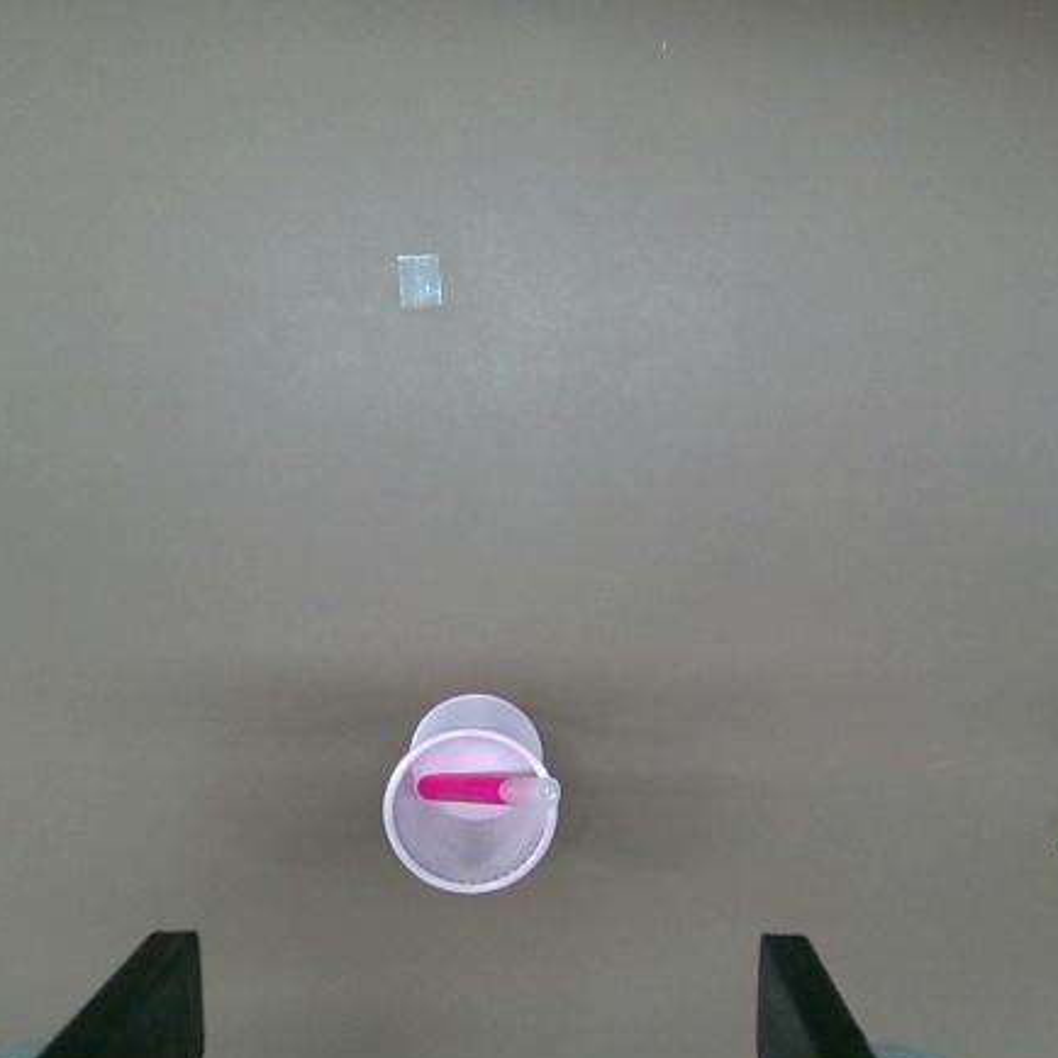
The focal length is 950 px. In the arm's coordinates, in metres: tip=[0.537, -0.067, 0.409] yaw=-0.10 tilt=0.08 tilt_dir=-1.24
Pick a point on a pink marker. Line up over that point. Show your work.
Pink marker: pixel (447, 786)
Spot straight below the gripper: (504, 589)
Offset right in the picture ≈ -0.035 m
Offset up in the picture ≈ -0.109 m
Picture right, in the arm's axes = (cos(yaw), sin(yaw)) = (cos(-0.10), sin(-0.10)) = (0.995, -0.100)
Picture up, in the arm's axes = (-sin(yaw), cos(yaw)) = (0.100, 0.995)
Move = offset right × picture right + offset up × picture up = -0.035 × (0.995, -0.100) + (-0.109) × (0.100, 0.995) = (-0.046, -0.105) m
Goal = tip + move = (0.537, -0.067) + (-0.046, -0.105) = (0.491, -0.172) m
Distance to move = √((-0.046)² + (-0.105)²) = 0.115 m
Lined up before the move (within 0.02 m)? 0.115 ≥ 0.02, so no
